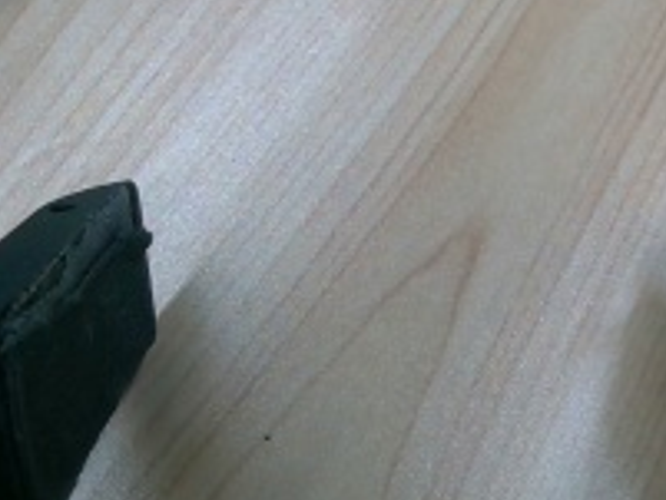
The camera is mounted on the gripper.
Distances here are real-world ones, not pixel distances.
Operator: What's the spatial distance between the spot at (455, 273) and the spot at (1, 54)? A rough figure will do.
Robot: 8 cm or so.
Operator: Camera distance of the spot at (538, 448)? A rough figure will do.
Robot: Looks like 9 cm.
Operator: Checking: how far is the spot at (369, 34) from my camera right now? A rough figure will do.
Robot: The spot at (369, 34) sits about 12 cm away.
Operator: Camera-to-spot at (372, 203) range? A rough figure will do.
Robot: The camera is 11 cm from the spot at (372, 203).
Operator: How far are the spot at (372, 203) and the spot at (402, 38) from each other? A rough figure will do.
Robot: It comes to 3 cm.
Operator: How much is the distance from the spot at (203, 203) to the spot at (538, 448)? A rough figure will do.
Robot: I'd say 6 cm.
